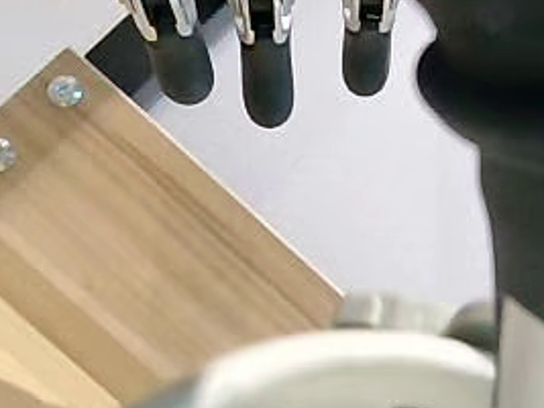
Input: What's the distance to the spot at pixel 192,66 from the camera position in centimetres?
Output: 14.4 cm
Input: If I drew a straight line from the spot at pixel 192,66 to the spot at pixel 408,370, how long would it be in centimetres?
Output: 8.3 cm
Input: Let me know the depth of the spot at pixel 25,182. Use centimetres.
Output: 16.0 cm
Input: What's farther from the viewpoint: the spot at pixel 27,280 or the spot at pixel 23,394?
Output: The spot at pixel 27,280
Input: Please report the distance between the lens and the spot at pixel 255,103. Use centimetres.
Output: 15.0 cm
